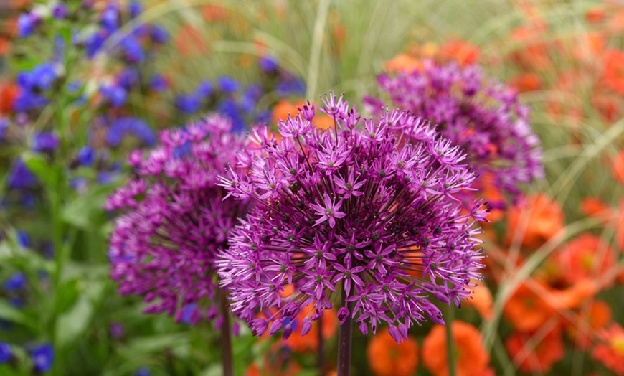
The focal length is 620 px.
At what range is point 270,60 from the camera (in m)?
3.01

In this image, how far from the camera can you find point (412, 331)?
2385 mm

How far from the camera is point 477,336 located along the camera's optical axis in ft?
6.39

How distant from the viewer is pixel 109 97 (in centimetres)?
245

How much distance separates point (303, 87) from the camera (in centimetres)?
319

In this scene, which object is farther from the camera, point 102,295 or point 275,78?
point 275,78

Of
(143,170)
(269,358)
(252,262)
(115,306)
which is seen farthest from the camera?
(115,306)

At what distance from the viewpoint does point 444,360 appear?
6.29 feet

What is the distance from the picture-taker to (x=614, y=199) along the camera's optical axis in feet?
8.95

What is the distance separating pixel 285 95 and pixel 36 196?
1.24 meters

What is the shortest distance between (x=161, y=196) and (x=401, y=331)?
1.81ft

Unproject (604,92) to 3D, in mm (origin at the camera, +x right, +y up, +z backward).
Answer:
(1424, 462, -3027)

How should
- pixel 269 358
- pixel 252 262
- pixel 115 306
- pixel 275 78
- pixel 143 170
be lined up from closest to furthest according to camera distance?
1. pixel 252 262
2. pixel 143 170
3. pixel 269 358
4. pixel 115 306
5. pixel 275 78

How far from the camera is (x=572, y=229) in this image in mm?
2301

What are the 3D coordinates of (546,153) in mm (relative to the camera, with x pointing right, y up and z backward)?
(1016, 150, -2695)

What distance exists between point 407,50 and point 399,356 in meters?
1.72

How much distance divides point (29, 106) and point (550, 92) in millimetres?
2235

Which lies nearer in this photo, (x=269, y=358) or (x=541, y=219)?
(x=269, y=358)

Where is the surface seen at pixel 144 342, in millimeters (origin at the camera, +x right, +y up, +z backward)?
(-512, -473, -1905)

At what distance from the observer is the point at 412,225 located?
920 millimetres

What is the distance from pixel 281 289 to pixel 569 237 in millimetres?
1959

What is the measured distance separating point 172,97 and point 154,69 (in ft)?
1.24

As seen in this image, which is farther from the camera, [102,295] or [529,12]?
[529,12]
